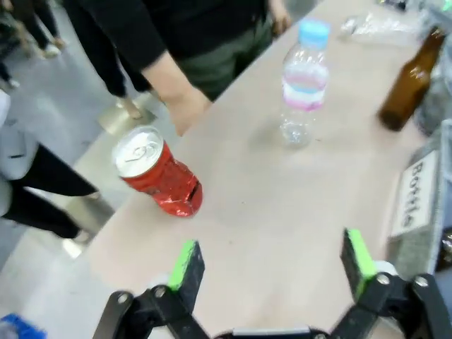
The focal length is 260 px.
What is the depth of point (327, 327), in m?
0.232
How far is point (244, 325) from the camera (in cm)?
24.0
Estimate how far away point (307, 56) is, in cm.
23.1
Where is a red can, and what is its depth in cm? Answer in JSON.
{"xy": [157, 173], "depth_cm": 20.6}
